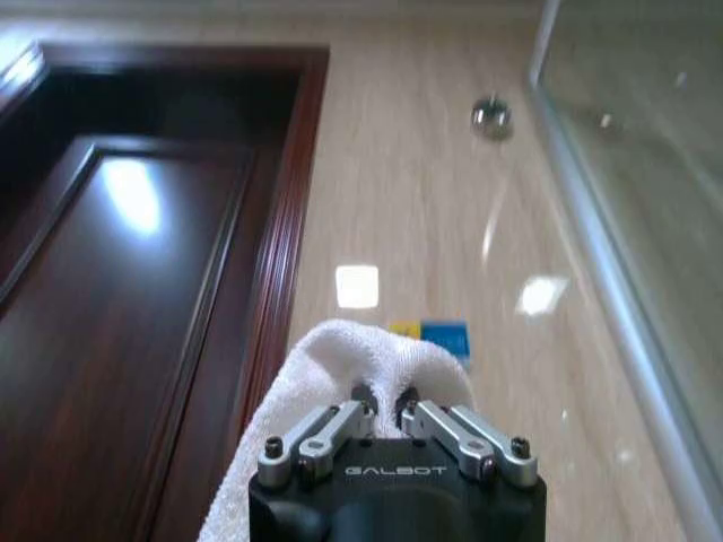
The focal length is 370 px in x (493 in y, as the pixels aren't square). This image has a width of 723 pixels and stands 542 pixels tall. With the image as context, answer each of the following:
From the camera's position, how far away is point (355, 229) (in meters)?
0.695

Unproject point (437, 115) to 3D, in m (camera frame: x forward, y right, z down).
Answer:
(0.898, 0.173, -0.295)

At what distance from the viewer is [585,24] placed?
0.757 metres

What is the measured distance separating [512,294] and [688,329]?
9.01 inches

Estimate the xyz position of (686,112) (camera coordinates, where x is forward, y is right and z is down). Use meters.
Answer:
(0.514, 0.447, -0.173)

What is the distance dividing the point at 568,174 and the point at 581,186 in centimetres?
4.1

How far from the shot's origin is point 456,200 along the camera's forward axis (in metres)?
0.738

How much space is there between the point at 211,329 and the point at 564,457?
1.989ft

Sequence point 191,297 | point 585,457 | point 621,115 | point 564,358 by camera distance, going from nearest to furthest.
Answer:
point 585,457 < point 564,358 < point 621,115 < point 191,297

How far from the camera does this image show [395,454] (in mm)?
145

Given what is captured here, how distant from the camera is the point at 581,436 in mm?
494

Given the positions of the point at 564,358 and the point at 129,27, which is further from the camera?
the point at 129,27

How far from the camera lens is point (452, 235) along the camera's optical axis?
688mm

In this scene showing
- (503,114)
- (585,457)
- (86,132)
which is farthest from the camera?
(86,132)

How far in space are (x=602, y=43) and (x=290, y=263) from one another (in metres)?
0.668

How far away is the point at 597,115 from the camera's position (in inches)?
28.01

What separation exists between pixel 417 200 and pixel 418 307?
204 millimetres

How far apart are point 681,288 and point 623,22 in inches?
14.75

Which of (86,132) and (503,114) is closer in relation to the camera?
(503,114)

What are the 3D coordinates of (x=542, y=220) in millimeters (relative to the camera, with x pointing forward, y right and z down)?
(711, 341, -81)

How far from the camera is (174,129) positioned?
104.6cm

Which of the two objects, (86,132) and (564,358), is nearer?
(564,358)

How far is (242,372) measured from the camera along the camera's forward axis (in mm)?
527
